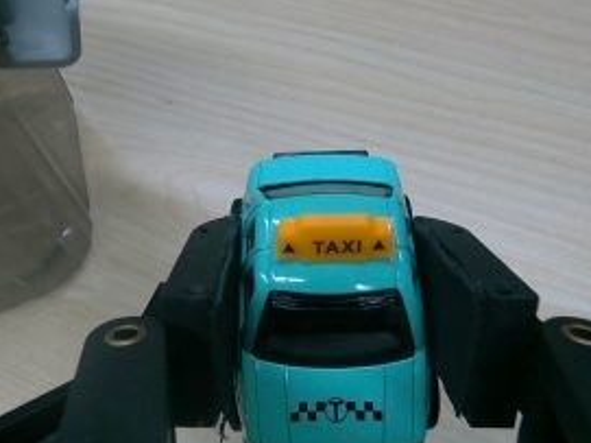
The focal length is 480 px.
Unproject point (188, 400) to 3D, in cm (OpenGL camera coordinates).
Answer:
(-1.6, -2.7, -7.2)

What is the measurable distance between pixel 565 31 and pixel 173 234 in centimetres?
24.0

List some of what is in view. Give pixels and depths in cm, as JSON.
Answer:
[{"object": "teal taxi", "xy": [332, 321], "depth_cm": 7.8}]

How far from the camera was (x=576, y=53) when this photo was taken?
25.8 cm

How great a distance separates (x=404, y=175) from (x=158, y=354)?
0.592ft

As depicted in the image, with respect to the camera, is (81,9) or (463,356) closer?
(463,356)

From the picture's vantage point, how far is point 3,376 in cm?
18.4

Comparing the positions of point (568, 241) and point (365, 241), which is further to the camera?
point (568, 241)

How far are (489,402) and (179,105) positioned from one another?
216 millimetres

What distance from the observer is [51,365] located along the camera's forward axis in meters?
0.186

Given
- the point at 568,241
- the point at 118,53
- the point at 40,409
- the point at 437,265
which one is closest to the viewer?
the point at 40,409

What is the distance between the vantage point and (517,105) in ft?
0.796

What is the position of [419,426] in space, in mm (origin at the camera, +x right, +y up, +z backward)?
(20, -33, -76)

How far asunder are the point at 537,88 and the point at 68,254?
0.241 meters

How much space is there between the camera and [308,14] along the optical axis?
10.93 inches

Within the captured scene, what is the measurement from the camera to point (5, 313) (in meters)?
0.195

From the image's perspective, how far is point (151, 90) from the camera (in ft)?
0.830

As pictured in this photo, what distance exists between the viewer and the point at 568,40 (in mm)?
263
